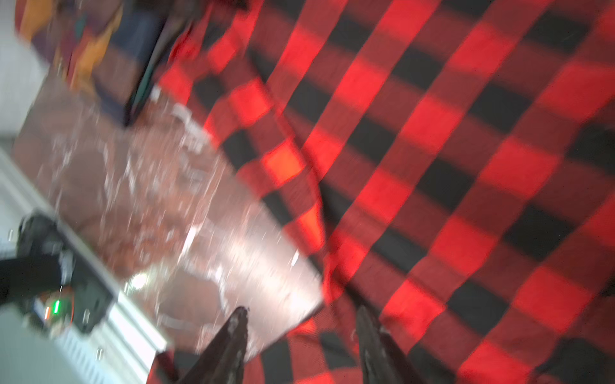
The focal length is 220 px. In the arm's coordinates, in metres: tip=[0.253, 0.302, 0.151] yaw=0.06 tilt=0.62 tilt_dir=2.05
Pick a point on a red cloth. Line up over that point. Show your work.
Red cloth: at (413, 124)
Spot straight below the gripper: (332, 257)
Offset right in the image ≈ 0.081 m
Offset up in the image ≈ 0.124 m
Image right, in the arm's axes = (cos(yaw), sin(yaw)) = (cos(0.06), sin(0.06)) = (0.998, 0.060)
Image up, in the arm's axes = (-sin(yaw), cos(yaw)) = (-0.060, 0.998)
Move = offset right × image right + offset up × image up = 0.081 × (0.998, 0.060) + 0.124 × (-0.060, 0.998) = (0.073, 0.129) m
Goal = tip + move = (0.253, 0.302) + (0.073, 0.129) = (0.326, 0.431) m
Distance to move = √(0.073² + 0.129²) = 0.148 m
Lined up before the move (within 0.02 m)? 0.148 ≥ 0.02, so no
